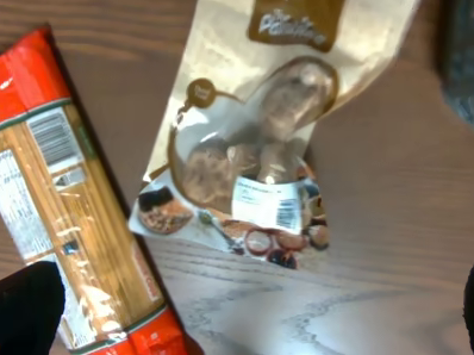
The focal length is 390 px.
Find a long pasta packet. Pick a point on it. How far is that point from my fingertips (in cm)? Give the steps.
Where the fingertips would meet: pixel (240, 285), depth ≈ 9.5 cm
Long pasta packet: pixel (64, 219), depth ≈ 29.1 cm
Ahead = object depth - fingertip depth = 29.1 - 9.5 = 19.6 cm
Right of the fingertips ≈ -13.5 cm
Down from the fingertips ≈ 2.0 cm
Straight-line distance = sqrt(ahead^2 + right^2 + down^2) = sqrt(19.6^2 + (-13.5)^2 + 2.0^2) = 23.9 cm
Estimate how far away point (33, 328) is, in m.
0.088
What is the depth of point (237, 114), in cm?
30.0
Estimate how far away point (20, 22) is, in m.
0.314
